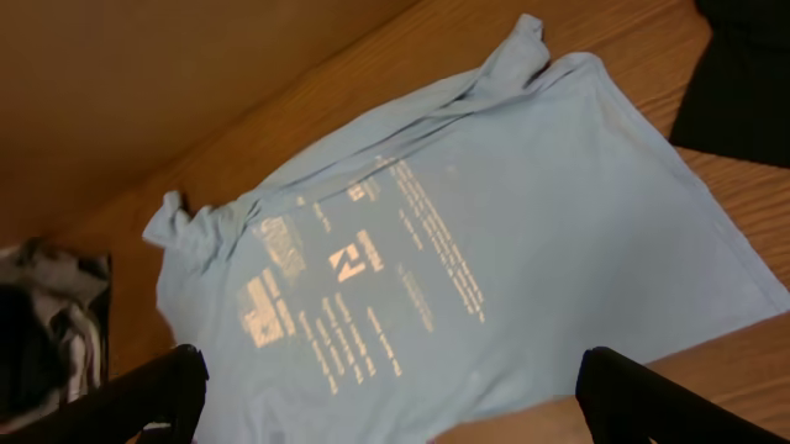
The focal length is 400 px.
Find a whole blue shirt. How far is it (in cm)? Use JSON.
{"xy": [469, 258], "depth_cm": 46.9}
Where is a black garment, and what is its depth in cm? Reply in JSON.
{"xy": [747, 74], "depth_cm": 38.7}
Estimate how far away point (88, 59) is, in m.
0.42
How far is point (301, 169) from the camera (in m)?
0.56
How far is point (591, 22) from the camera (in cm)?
44.8
